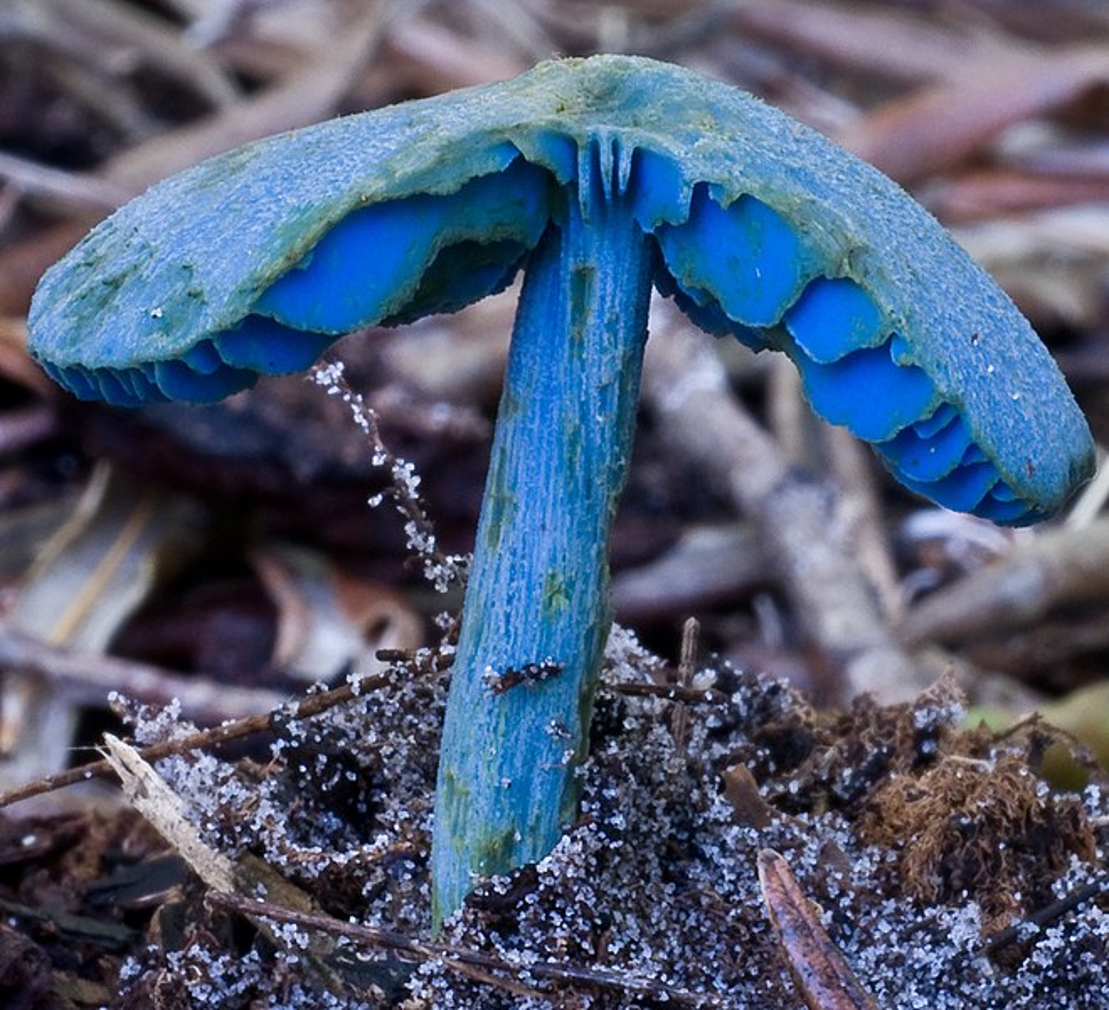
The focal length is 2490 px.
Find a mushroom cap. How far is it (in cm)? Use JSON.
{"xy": [492, 207], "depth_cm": 8.4}
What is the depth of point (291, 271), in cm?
8.0
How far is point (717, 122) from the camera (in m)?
0.084
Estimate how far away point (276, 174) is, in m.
0.083
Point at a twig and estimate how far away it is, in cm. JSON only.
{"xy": [465, 953], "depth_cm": 9.0}
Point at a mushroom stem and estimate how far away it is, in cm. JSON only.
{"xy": [544, 551], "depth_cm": 8.9}
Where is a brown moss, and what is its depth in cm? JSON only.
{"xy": [978, 834], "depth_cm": 9.8}
